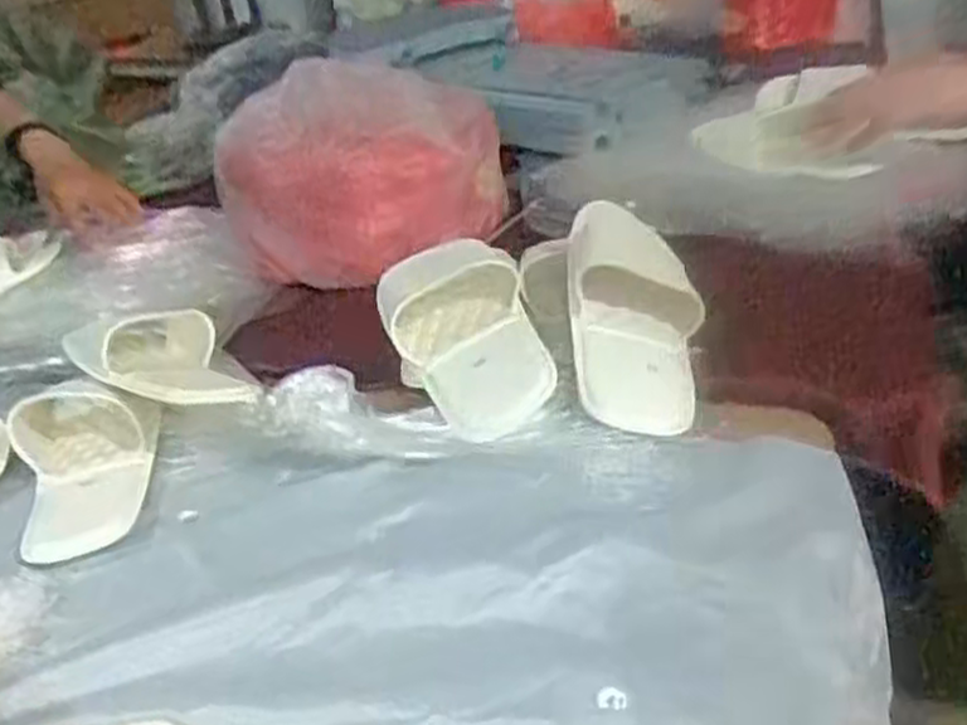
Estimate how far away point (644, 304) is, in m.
0.73
